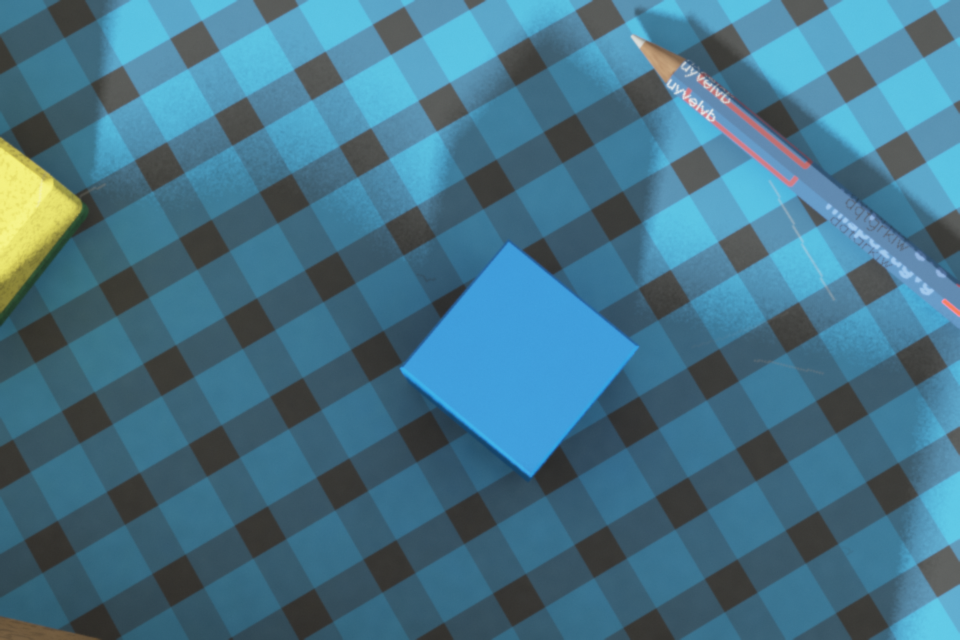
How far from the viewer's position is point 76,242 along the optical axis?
17.50 inches

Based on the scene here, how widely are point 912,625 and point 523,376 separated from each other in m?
0.12

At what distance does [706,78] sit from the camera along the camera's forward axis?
439 mm

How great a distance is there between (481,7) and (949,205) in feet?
0.43

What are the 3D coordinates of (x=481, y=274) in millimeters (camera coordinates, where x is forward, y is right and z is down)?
(402, 0, -11)

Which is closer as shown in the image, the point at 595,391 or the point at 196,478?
the point at 595,391

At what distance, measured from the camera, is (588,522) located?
0.43m

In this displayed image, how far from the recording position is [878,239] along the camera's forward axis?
1.421ft

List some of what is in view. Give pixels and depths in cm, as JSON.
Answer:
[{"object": "cube", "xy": [518, 360], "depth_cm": 39.9}]

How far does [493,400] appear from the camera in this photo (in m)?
0.40

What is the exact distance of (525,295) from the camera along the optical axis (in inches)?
15.79

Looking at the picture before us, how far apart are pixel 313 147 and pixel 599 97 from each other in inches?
3.00

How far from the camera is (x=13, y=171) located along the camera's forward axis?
16.04 inches

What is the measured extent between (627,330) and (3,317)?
160 millimetres

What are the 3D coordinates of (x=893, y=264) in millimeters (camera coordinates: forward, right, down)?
(434, 105, -14)

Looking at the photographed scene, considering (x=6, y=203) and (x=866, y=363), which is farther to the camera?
(x=866, y=363)

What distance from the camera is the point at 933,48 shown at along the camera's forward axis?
449 millimetres

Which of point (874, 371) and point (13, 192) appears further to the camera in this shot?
point (874, 371)
